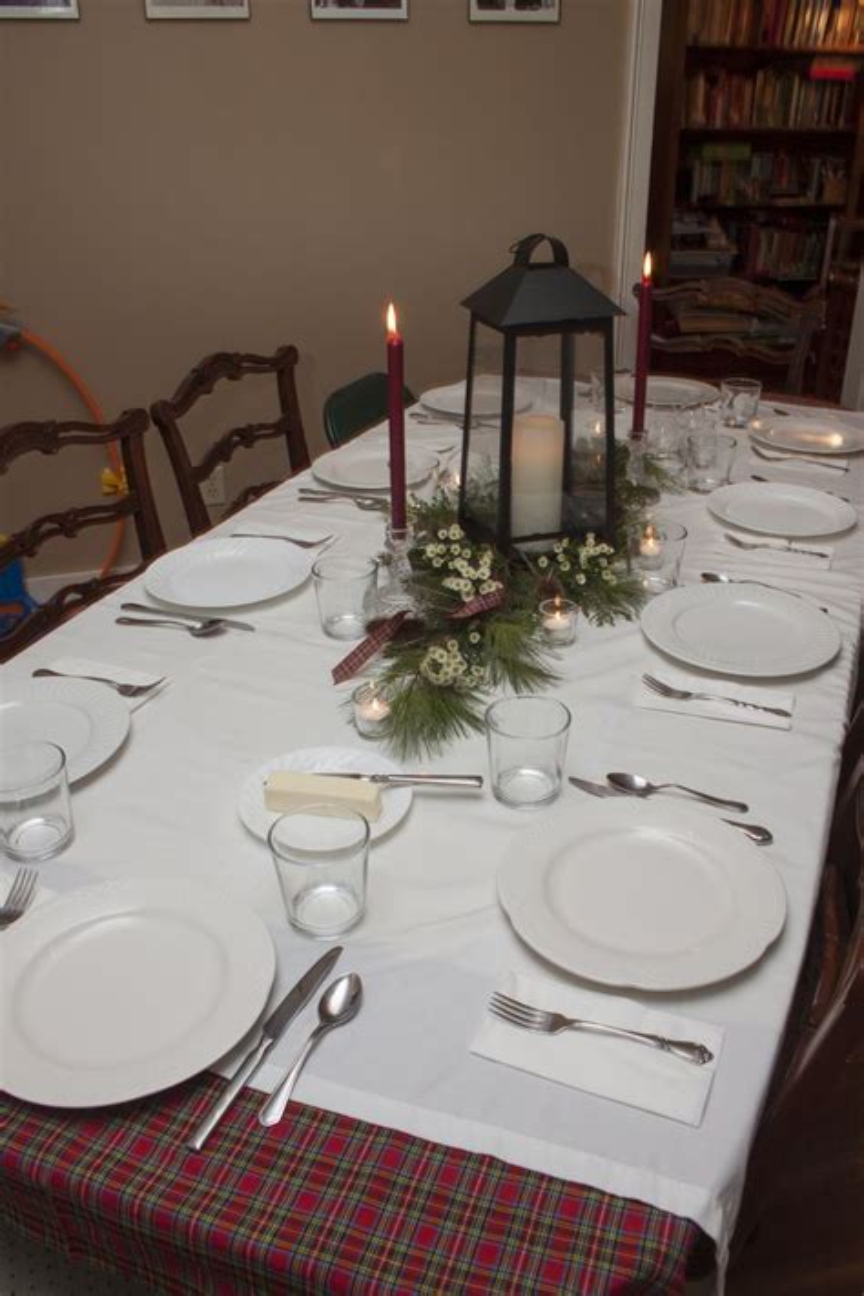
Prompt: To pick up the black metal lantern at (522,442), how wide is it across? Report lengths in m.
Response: 0.197 m

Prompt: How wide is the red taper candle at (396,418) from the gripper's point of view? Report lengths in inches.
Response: 0.7 in

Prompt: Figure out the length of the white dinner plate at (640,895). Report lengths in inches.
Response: 10.9 in

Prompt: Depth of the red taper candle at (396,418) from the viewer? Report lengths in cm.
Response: 192.1 cm

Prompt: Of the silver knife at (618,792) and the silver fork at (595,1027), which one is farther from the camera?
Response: The silver knife

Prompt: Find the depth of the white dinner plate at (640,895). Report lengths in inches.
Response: 56.2 in

